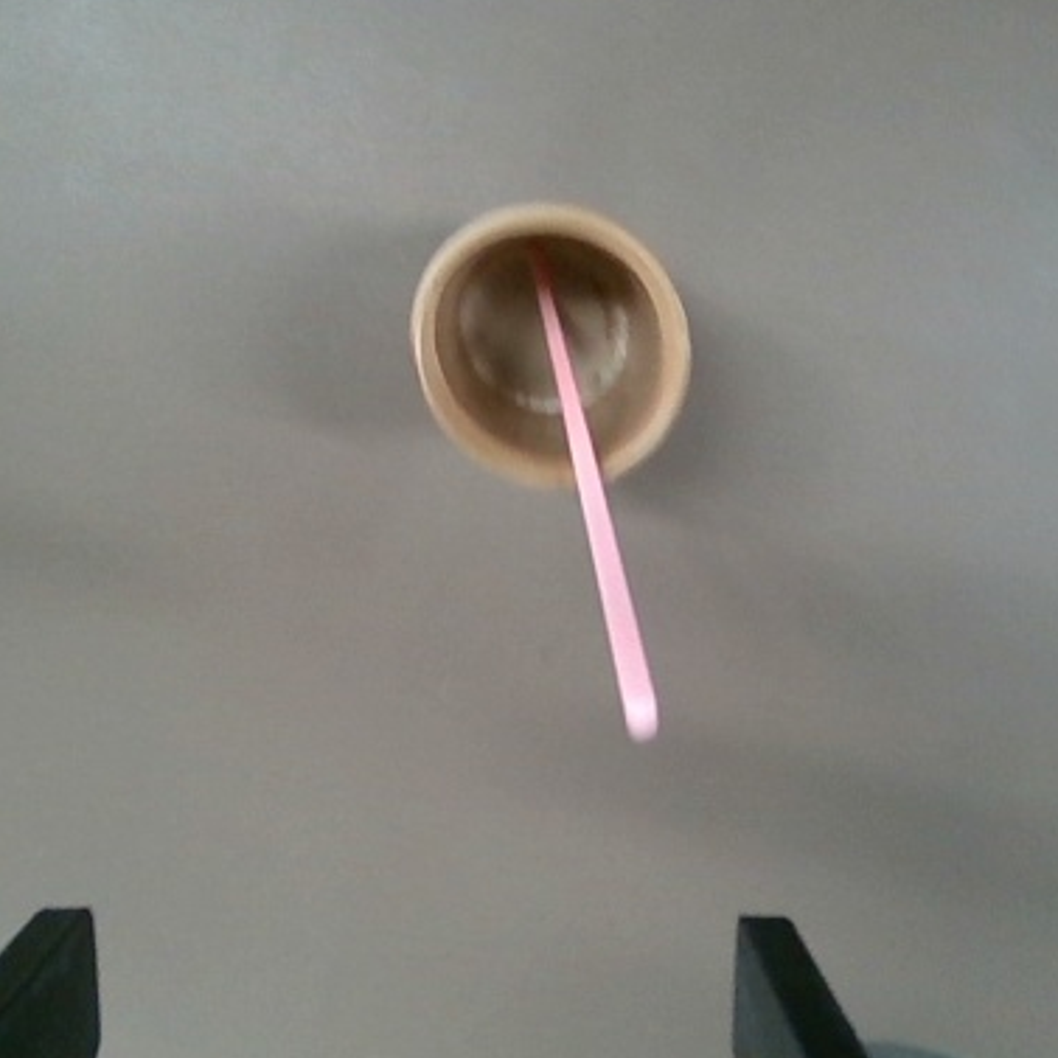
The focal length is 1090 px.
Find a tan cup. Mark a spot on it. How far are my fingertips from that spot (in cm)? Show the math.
Where the fingertips would meet: pixel (426, 941), depth ≈ 16.4 cm
Tan cup: pixel (475, 318), depth ≈ 42.8 cm
Forward = object depth - fingertip depth = 42.8 - 16.4 = 26.4 cm
Right of the fingertips ≈ 0.2 cm
Down from the fingertips ≈ -14.9 cm
Distance = √(forward² + right² + down²) = √(26.4² + 0.2² + (-14.9)²) = 30.3 cm
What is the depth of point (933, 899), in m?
0.494
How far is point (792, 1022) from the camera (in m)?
0.119
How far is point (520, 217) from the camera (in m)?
0.311
